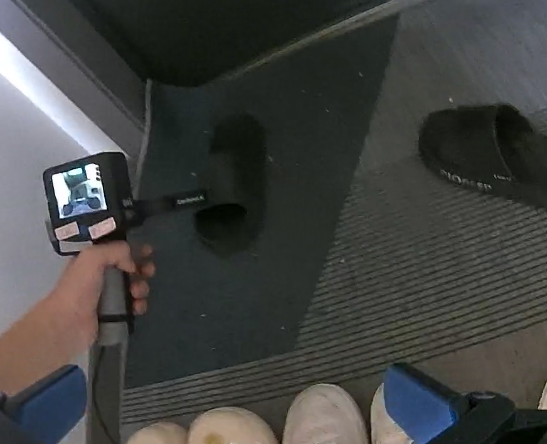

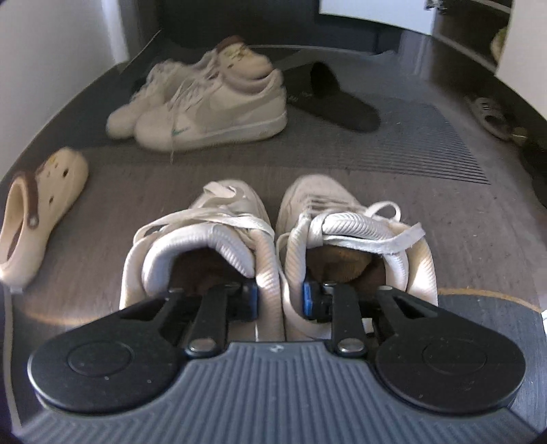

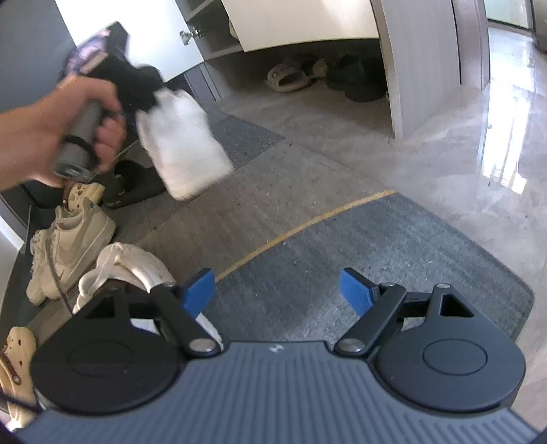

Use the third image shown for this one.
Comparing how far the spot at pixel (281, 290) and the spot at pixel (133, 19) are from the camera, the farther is the spot at pixel (133, 19).
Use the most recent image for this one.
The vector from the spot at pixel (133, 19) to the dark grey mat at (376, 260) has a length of 0.984 m.
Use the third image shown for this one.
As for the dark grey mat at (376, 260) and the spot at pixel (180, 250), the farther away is the spot at pixel (180, 250).
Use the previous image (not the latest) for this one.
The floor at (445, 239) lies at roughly 0.288 m from the camera.
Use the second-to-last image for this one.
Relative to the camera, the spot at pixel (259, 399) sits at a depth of 0.042 m.
